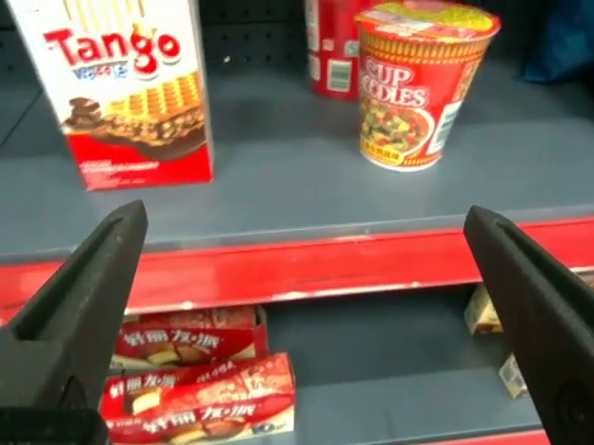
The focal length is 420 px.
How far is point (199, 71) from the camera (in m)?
0.273
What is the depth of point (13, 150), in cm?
36.8
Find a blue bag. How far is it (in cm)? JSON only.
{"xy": [567, 56], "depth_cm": 43.0}
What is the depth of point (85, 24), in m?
0.246
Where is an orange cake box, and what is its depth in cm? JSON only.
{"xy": [209, 404], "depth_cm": 51.2}
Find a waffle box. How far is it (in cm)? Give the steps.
Location: (112, 48)
Endpoints: (48, 95), (204, 84)
Span in the image = sqrt((204 - 48)^2 + (95 - 84)^2) = 156 px
Actual span ≈ 10.1 cm
Distance from the camera = focal length * actual span / span in the image = 420 * 10.1 / 156 = 27.2 cm
